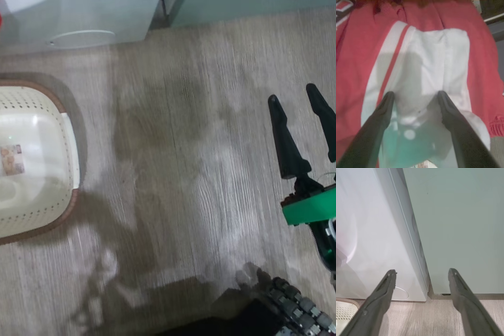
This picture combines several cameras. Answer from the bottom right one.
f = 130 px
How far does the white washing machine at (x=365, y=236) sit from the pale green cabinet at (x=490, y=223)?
Best guess: 25.2 centimeters.
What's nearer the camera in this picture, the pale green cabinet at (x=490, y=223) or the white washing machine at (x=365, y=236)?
The pale green cabinet is nearer.
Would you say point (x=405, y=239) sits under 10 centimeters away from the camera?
no
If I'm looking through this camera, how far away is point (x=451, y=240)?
26.9 centimeters from the camera.
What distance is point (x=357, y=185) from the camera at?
Somewhere near 20.6 centimeters.
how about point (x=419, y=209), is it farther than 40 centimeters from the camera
no
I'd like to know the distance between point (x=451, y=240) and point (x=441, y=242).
Somewhere around 2.1 centimeters.
